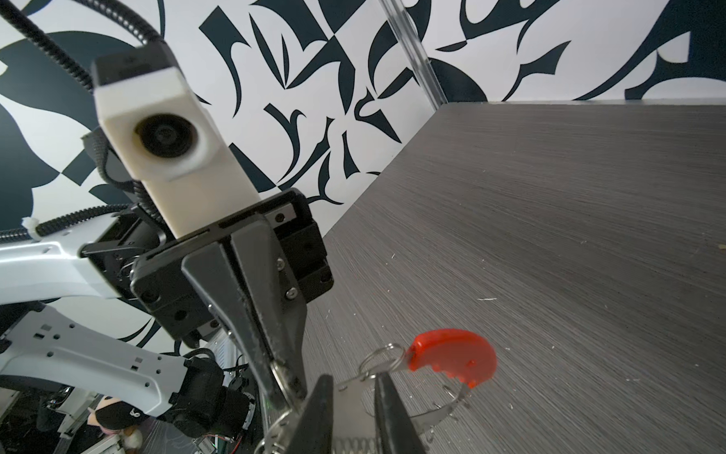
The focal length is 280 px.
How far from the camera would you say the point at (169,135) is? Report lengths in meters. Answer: The point at (169,135) sits about 0.108 m away.
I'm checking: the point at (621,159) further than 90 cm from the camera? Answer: nope
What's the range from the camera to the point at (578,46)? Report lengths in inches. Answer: Roughly 16.9 in from the viewpoint.
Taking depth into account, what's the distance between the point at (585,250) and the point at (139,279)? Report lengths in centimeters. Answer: Estimated: 40.9 cm.
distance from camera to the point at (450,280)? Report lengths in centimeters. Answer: 40.4 cm.
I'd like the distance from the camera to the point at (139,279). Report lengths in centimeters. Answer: The depth is 13.1 cm.
